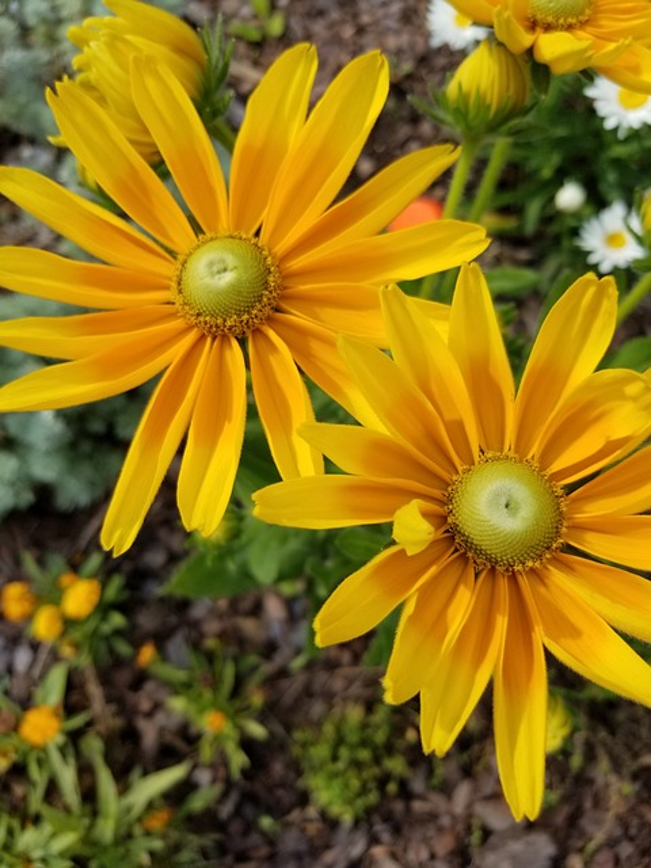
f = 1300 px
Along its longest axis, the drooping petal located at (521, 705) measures 5 centimeters.
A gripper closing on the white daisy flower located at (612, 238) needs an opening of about 2 centimeters.
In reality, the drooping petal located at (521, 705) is 1 centimeter wide.
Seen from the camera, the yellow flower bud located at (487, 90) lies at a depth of 28 centimeters.
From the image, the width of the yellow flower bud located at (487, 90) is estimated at 2 centimeters.
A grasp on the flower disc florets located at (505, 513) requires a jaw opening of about 2 centimeters.
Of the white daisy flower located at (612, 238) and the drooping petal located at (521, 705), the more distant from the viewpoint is the white daisy flower.
